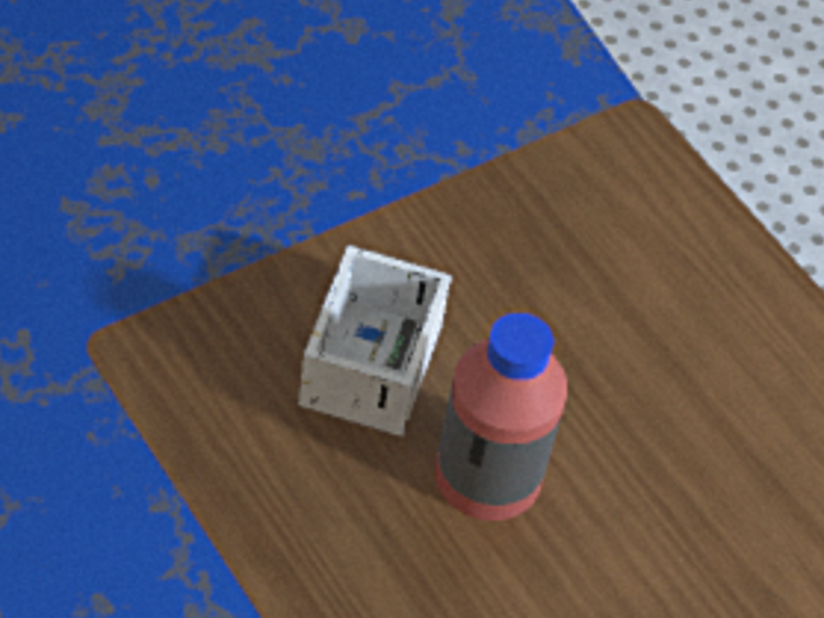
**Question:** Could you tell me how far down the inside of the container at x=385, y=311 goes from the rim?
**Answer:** 4.0cm

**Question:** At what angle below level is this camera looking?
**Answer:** 53 deg

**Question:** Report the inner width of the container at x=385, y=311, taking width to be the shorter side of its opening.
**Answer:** 4.7cm

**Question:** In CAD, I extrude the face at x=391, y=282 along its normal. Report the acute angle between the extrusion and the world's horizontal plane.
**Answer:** 1 deg

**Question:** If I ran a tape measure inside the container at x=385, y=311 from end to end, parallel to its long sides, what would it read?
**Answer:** 6.6cm

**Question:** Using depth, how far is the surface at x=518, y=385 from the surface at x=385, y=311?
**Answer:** 15.9cm

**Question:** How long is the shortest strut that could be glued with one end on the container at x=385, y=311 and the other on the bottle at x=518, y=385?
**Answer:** 2.1cm

